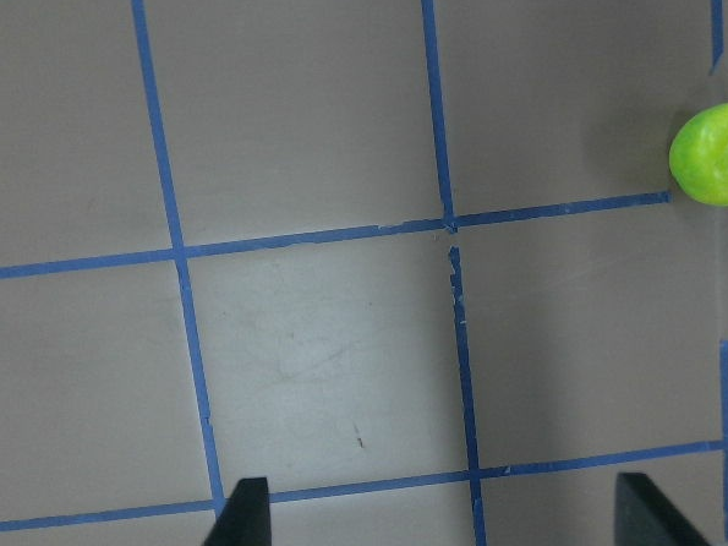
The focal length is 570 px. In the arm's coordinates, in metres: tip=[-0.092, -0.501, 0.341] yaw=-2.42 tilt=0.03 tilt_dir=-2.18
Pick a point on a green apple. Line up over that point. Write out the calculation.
Green apple: pixel (727, 149)
Going straight down, the gripper lands at: (400, 307)
Gap right in the image ~ 0.249 m
Gap up in the image ~ 0.126 m
Image right, in the arm's axes = (cos(yaw), sin(yaw)) = (cos(-2.42), sin(-2.42)) = (-0.751, -0.661)
Image up, in the arm's axes = (-sin(yaw), cos(yaw)) = (0.661, -0.751)
Move = gap right * image right + gap up * image up = 0.249 * (-0.751, -0.661) + 0.126 * (0.661, -0.751) = (-0.104, -0.259) m
Goal = tip + move = (-0.092, -0.501) + (-0.104, -0.259) = (-0.196, -0.760) m
Length of the move = sqrt((-0.104)**2 + (-0.259)**2) = 0.279 m
Lined up to begin with (within 0.02 m)? 0.279 >= 0.02, so no
